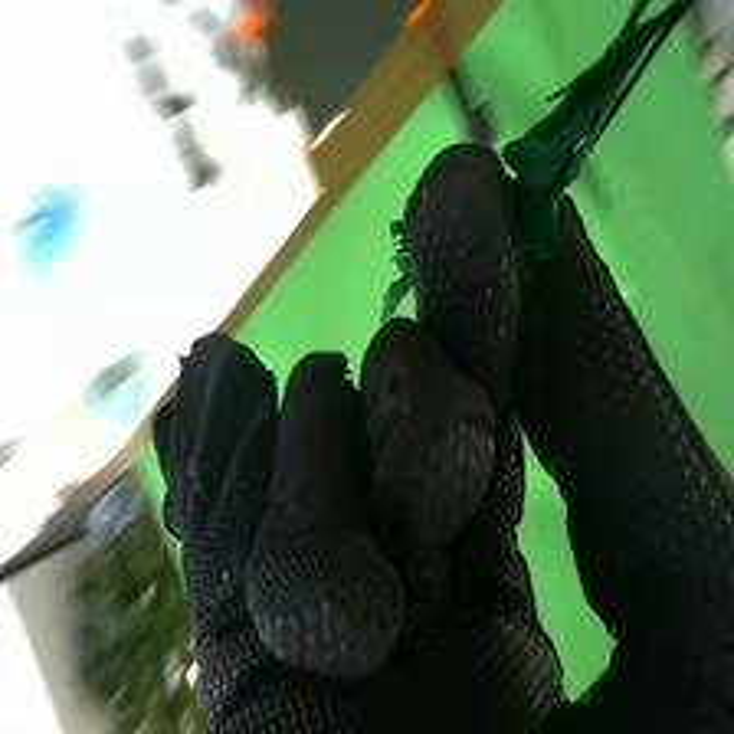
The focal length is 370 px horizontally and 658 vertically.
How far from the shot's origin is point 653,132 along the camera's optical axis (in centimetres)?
123.5

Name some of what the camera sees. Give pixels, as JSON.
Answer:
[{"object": "green sprig", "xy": [565, 145]}]

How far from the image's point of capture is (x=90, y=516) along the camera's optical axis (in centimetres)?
269.2

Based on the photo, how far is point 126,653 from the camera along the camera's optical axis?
2.439 metres

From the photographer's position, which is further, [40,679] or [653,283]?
[40,679]

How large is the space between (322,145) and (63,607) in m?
3.169

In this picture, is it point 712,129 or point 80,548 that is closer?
point 712,129

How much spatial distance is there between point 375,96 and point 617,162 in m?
1.244

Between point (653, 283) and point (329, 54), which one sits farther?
point (653, 283)

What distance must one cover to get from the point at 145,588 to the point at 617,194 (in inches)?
119.05

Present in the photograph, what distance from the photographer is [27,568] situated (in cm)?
244.7

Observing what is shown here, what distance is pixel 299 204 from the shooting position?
15.14 inches

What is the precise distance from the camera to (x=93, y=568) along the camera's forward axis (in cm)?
260.4

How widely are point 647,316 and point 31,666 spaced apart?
135.72 inches

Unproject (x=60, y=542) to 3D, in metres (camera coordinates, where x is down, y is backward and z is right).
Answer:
(0.719, -2.633, -2.225)

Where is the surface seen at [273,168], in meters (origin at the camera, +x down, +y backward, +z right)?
(-0.094, -0.315, -0.083)

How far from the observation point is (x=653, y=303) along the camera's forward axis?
1.287m

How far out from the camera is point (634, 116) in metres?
1.237
